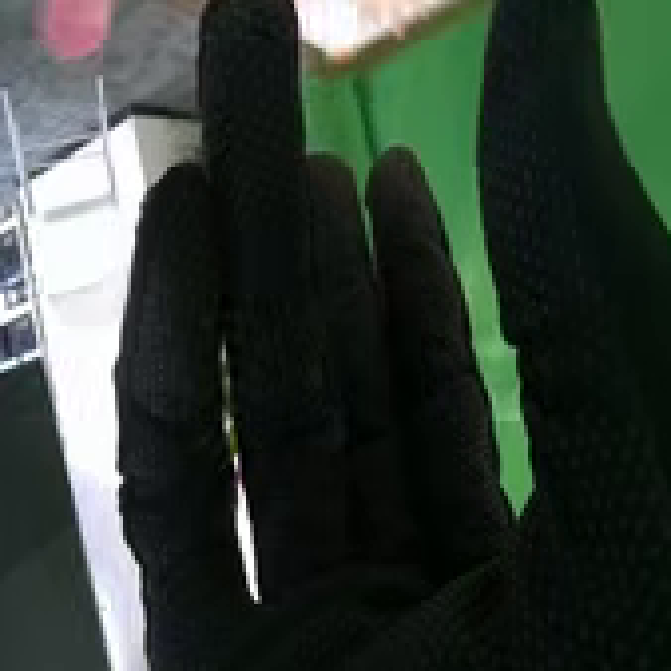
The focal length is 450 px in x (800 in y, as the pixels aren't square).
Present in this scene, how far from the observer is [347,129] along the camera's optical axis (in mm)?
1327

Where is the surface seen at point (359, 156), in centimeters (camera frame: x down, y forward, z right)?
(-29.4, 132.1, 7.2)

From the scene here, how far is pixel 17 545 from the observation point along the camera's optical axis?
25.57 inches

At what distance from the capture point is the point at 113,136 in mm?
2925

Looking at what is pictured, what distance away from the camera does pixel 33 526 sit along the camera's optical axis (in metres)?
0.67

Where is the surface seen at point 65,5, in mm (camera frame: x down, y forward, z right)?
(-63, 157, -91)

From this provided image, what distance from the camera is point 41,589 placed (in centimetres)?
66.5

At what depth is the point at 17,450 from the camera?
2.192 feet

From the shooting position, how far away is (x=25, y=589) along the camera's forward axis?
2.127 ft

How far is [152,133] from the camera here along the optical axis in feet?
9.86

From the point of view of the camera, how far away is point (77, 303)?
2.91 m
